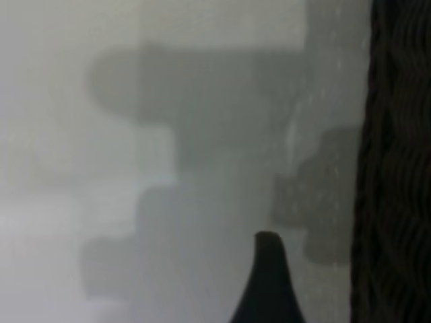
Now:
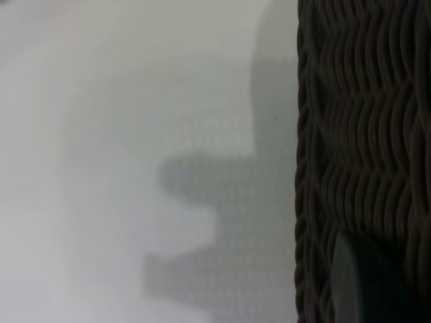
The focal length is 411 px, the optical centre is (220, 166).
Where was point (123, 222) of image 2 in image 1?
out of view
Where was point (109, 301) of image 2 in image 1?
out of view
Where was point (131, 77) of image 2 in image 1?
out of view
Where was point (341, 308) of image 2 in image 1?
on the gripper
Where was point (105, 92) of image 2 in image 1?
out of view
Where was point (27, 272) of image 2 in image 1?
out of view
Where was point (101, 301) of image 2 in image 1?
out of view
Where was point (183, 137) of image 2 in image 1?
out of view
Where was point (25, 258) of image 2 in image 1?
out of view
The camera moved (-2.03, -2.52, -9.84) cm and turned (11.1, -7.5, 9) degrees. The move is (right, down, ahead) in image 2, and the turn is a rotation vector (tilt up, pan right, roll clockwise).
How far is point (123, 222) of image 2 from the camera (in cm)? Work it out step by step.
In image 1: out of view, so can't triangulate
Depth ≈ 28.7 cm
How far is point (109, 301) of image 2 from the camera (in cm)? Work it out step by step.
In image 1: out of view, so can't triangulate
Depth ≈ 28.3 cm
